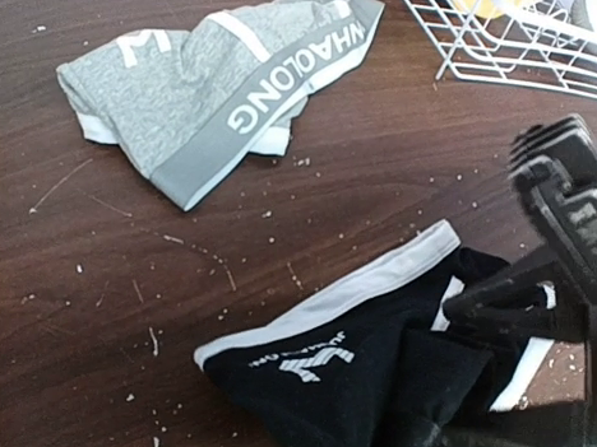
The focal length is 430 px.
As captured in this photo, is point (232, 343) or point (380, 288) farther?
point (380, 288)

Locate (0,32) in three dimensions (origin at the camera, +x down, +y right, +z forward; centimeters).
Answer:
(-17.9, -27.0, 30.3)

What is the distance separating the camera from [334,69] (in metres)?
0.337

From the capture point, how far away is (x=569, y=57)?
1.576ft

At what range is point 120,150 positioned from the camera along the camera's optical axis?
0.273m

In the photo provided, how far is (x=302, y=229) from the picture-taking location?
10.83 inches

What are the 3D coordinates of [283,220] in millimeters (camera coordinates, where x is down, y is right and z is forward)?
(-2, -9, 275)

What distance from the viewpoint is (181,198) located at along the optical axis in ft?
0.847

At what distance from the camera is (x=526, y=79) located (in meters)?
0.423

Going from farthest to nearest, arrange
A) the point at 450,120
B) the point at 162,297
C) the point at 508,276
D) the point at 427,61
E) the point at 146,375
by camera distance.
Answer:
the point at 427,61 → the point at 450,120 → the point at 162,297 → the point at 146,375 → the point at 508,276

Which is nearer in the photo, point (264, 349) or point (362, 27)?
point (264, 349)

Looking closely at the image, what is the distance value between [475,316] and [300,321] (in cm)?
9.8

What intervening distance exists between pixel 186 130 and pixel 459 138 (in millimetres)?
225

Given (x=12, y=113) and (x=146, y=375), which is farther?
(x=12, y=113)

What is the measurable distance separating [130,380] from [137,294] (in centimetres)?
4.9

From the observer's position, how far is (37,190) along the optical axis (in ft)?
0.812

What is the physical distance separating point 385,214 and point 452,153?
0.095 m

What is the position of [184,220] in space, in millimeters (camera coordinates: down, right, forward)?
(-2, -71, 260)

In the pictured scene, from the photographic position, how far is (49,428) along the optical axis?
18.8 cm

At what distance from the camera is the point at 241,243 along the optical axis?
0.262m

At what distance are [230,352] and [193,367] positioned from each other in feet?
0.076

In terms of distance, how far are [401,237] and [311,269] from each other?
69mm

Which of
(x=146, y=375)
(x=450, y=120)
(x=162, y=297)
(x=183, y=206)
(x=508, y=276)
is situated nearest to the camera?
(x=508, y=276)
